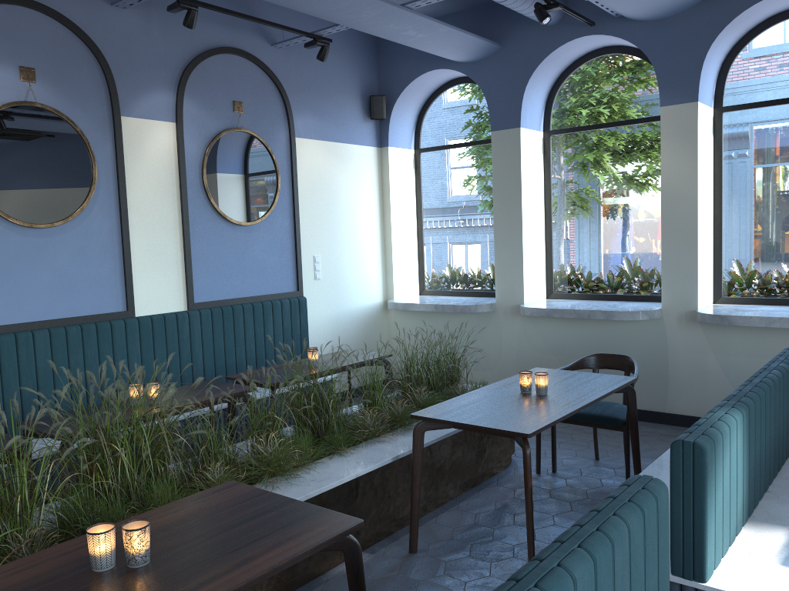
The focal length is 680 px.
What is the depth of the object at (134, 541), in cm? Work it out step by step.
Opposite edges: (135, 520), (137, 567)
Real size ≈ 13.9 cm
Apparent size = √((137 - 135)² + (567 - 520)²) = 47 px
Depth = focal length × real size / apparent size = 680 × 13.9 / 47 = 201.1 cm
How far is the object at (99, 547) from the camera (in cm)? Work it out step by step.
Opposite edges: (100, 523), (105, 571)
Real size ≈ 14.0 cm
Apparent size = √((105 - 100)² + (571 - 523)²) = 48 px
Depth = focal length × real size / apparent size = 680 × 14.0 / 48 = 198.3 cm
